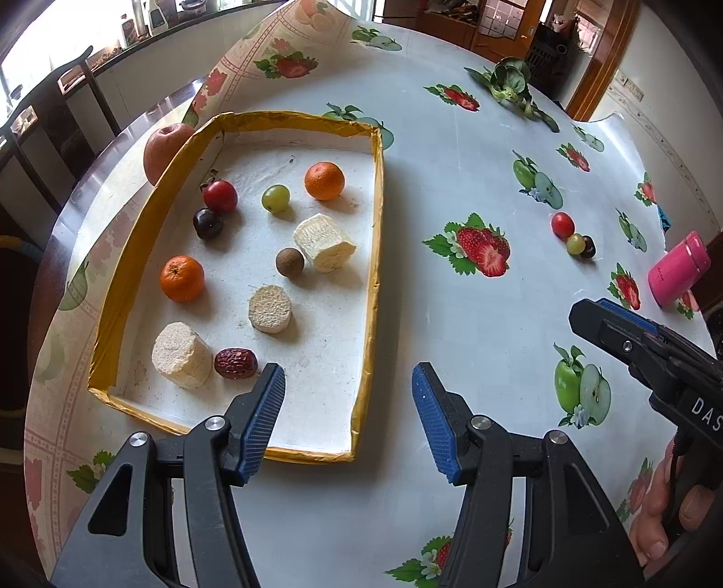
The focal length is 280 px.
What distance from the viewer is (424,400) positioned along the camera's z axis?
10.1cm

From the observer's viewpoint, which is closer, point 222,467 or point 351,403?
point 222,467

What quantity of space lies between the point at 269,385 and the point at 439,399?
0.208ft

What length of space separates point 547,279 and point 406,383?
0.615ft

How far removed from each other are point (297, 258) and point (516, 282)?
0.652ft

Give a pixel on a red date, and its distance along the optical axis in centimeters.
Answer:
(236, 364), 16.3 centimeters

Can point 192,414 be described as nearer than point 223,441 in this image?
No

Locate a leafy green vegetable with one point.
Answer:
(508, 80)

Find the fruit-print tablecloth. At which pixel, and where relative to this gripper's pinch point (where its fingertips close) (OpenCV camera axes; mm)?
(452, 316), offset (83, -19, 78)

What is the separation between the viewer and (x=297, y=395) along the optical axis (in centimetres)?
17.4

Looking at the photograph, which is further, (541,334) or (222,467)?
(541,334)

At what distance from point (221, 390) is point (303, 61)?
44.4 centimetres

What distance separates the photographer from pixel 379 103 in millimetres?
297

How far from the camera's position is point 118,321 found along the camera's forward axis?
0.510 ft

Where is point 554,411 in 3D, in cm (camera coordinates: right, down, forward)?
(17.2, 9.5, 17.0)

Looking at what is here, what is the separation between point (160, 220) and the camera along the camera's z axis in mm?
197

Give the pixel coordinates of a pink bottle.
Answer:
(678,273)

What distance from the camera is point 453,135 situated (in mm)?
293

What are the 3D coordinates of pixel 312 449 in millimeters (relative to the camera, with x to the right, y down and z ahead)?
(-23, 98, 159)

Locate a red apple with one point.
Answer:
[162, 149]

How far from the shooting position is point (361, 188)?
254 mm

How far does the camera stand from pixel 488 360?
0.194 m
